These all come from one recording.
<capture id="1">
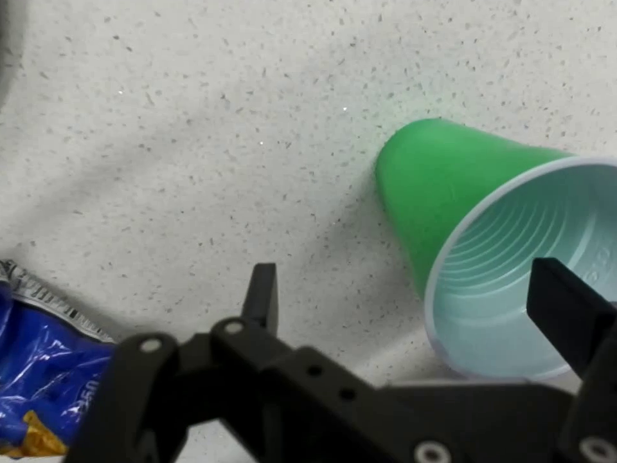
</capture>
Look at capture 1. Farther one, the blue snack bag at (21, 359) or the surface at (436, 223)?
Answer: the blue snack bag at (21, 359)
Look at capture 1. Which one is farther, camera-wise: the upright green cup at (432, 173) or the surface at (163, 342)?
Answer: the upright green cup at (432, 173)
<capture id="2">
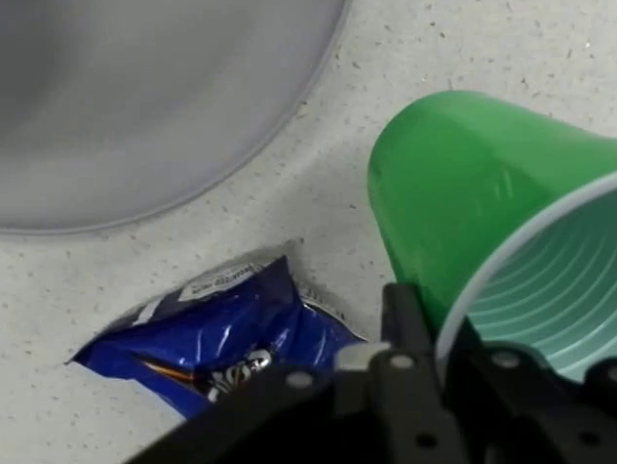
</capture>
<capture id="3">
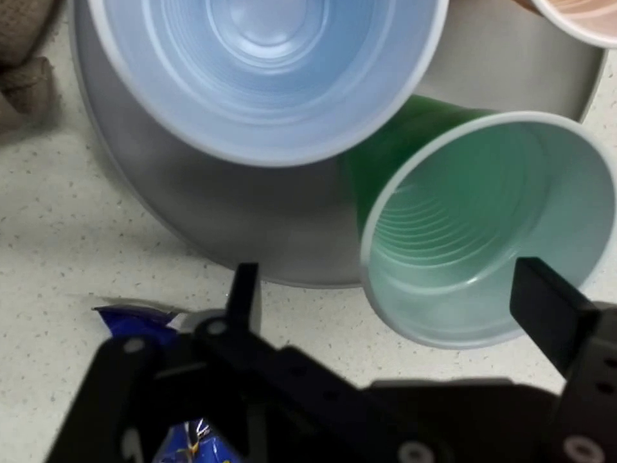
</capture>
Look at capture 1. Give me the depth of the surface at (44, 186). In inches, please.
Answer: 9.2 inches
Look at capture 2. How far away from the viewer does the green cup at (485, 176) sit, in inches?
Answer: 6.3 inches
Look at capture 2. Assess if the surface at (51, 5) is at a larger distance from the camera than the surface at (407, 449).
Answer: yes
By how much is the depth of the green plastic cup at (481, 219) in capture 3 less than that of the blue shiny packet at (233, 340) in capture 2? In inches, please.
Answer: 4.1 inches
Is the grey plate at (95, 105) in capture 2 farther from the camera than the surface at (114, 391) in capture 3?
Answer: yes
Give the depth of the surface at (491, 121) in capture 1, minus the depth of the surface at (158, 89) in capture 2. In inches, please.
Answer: -1.9 inches
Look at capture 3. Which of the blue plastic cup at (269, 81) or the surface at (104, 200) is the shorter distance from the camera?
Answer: the blue plastic cup at (269, 81)
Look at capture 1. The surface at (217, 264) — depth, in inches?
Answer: 10.6 inches
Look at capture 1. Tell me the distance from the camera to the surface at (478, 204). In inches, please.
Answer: 5.8 inches
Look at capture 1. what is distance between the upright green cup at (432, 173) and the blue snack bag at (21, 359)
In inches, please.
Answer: 8.0 inches
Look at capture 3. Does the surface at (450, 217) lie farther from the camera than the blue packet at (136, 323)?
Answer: no
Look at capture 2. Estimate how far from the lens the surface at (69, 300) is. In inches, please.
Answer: 13.6 inches
